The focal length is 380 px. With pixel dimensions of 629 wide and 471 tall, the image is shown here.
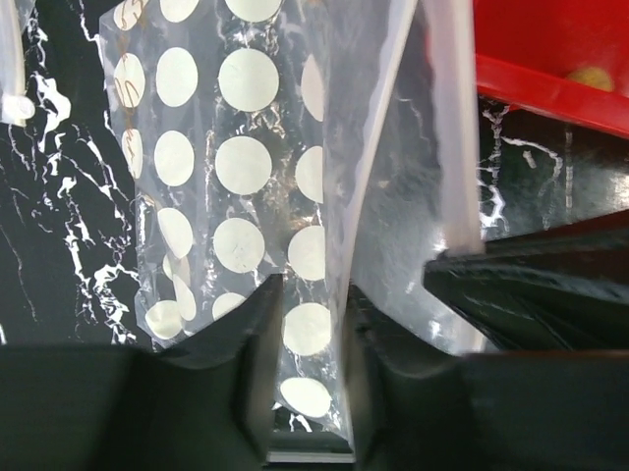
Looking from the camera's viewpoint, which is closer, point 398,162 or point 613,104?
point 613,104

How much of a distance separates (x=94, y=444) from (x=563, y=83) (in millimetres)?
193

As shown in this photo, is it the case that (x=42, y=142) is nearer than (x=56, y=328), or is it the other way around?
(x=42, y=142)

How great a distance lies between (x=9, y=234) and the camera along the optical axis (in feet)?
1.07

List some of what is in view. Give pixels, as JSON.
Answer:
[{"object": "pale band", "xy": [450, 147]}]

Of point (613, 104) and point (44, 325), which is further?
point (44, 325)

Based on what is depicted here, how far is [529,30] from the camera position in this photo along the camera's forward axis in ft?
0.71

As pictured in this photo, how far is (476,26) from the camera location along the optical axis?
0.22m

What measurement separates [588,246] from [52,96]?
1.138 feet

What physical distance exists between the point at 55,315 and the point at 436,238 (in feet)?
1.08

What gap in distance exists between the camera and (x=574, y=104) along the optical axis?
0.16 metres

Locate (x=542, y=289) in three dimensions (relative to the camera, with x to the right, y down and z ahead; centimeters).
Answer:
(5.7, 1.3, 9.5)

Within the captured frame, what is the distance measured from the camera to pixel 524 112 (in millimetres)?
232

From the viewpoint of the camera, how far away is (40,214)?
1.031 feet

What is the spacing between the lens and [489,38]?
222mm

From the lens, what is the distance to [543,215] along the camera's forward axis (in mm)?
243

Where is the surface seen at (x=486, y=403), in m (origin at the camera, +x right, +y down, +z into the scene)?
(0.015, 0.014, 0.033)

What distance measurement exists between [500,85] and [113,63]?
25.5cm
